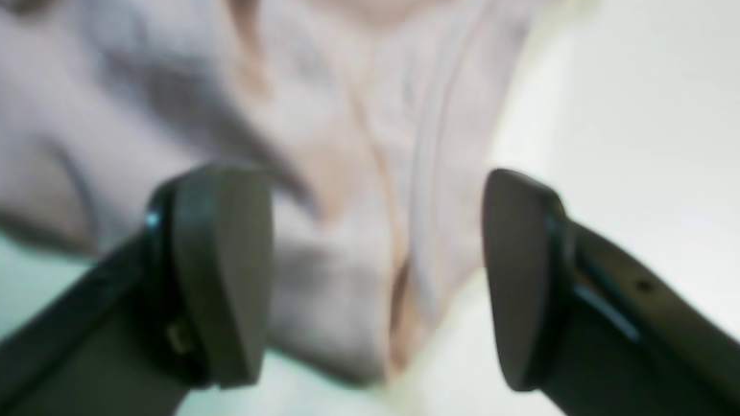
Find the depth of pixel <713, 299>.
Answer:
The estimated depth of pixel <713, 299> from the camera is 7.4 in.
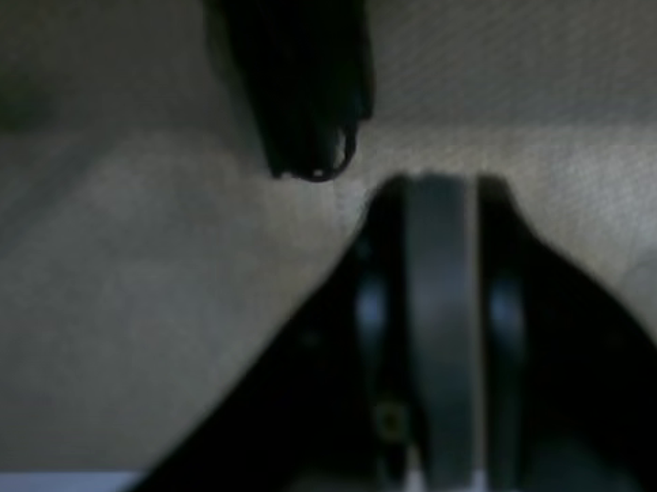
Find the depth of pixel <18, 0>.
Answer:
The estimated depth of pixel <18, 0> from the camera is 27.7 in.
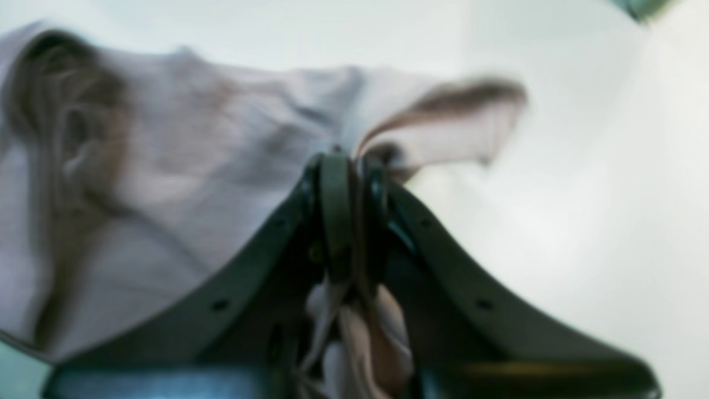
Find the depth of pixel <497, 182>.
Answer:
The estimated depth of pixel <497, 182> from the camera is 8.5 in.
